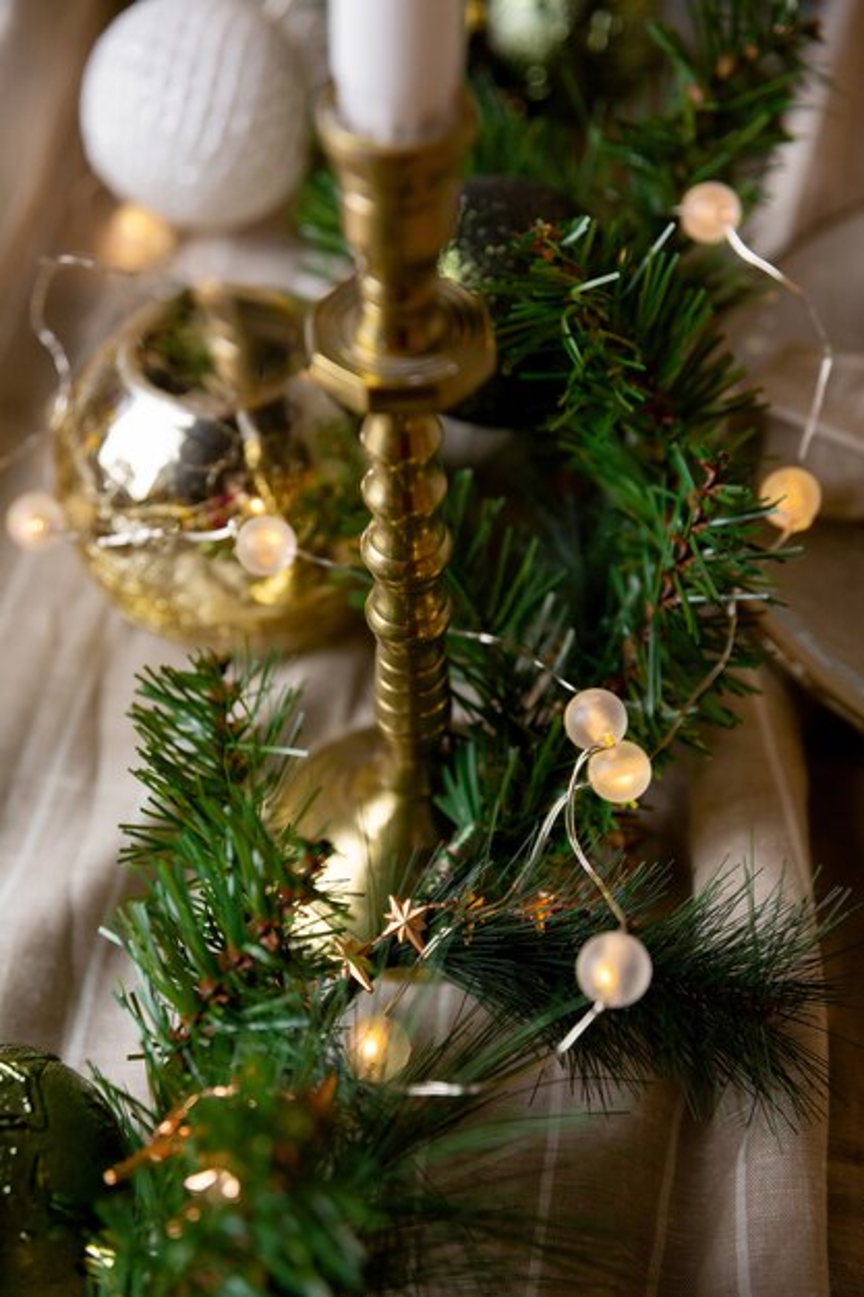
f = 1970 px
### Say the depth of the point at (380, 1057). Use inches. Leave out the unit.
15.7

### Which one is farther, camera-wise: the green ornament ball seen at (485, 268) or the gold candlestick holder?
green ornament ball

### which is deeper the point at (521, 879) or the gold bauble
gold bauble

### Looking at this photo, what's the depth of the point at (402, 102)? Use inches. Leave out the unit.
13.4

### Please tell me the depth of the point at (257, 38) as seen from the camera. Use inches. Leave out the unit.
21.3

